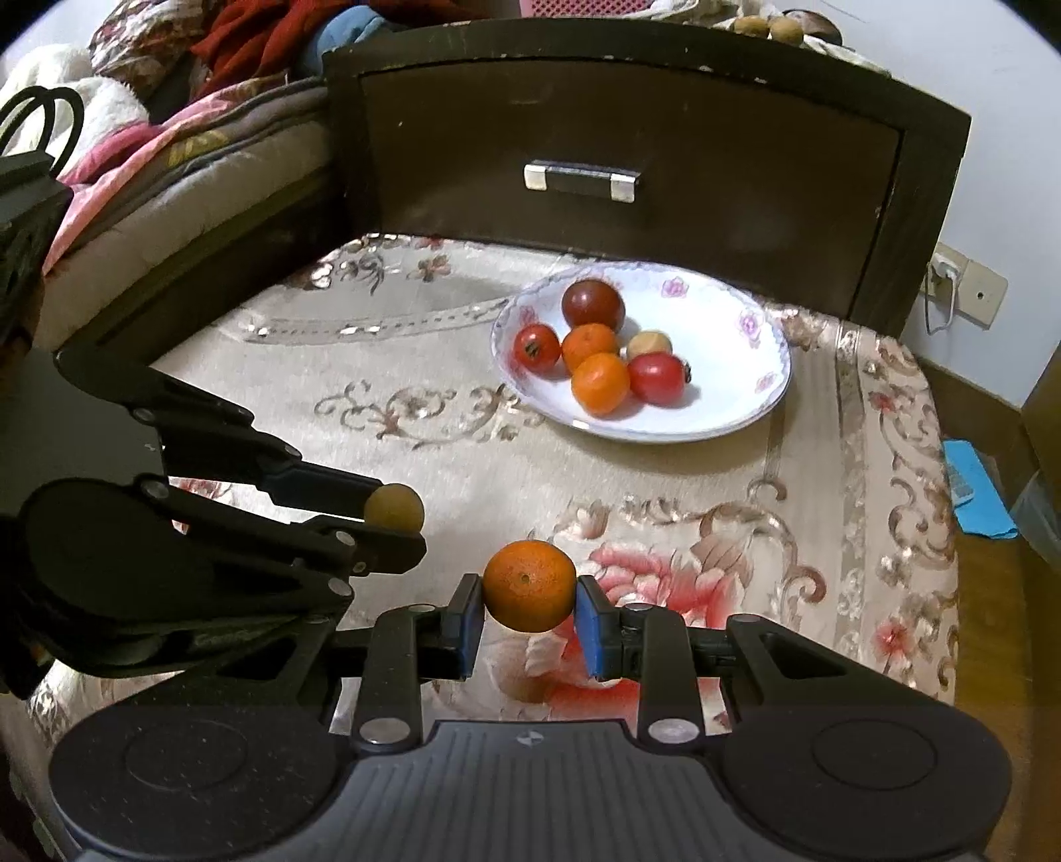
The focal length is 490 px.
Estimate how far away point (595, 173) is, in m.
0.31
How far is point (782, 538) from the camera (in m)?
0.22
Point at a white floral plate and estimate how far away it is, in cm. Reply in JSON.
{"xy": [735, 351], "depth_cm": 29.2}
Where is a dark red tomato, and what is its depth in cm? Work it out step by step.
Pixel: (657, 375)
Endpoints: (630, 379), (690, 379)
Apparent size = 690 - 630 = 60 px
Physical size ~ 3.4 cm
Distance from the camera = focal length * physical size / apparent size = 490 * 3.4 / 60 = 27.8 cm
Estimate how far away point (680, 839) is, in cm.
3.8
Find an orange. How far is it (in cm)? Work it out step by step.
Pixel: (528, 581)
Endpoints: (529, 540), (529, 632)
Apparent size = 632 - 540 = 92 px
Physical size ~ 2.6 cm
Distance from the camera = focal length * physical size / apparent size = 490 * 2.6 / 92 = 13.8 cm
